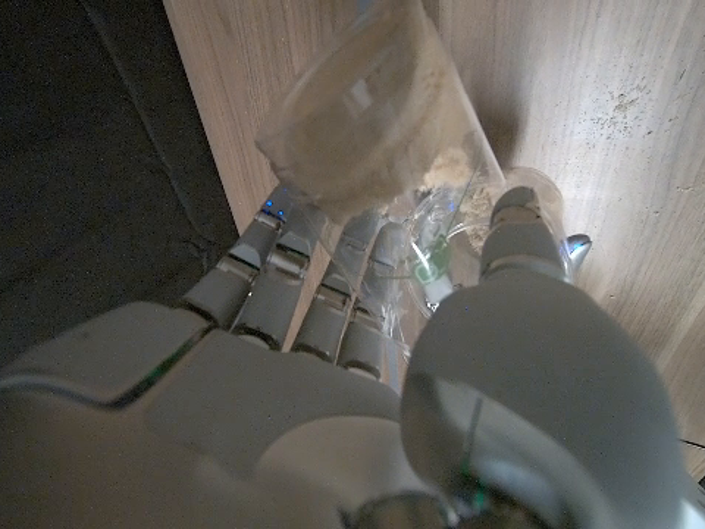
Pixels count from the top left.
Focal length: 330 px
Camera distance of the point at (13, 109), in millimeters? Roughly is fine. Approx. 304 mm
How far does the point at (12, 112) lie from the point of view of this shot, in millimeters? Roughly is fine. Approx. 303 mm
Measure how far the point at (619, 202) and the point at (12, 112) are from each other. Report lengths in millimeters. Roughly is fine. Approx. 590 mm
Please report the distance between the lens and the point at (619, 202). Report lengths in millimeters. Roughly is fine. Approx. 335 mm
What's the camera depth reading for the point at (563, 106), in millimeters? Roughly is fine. Approx. 314 mm
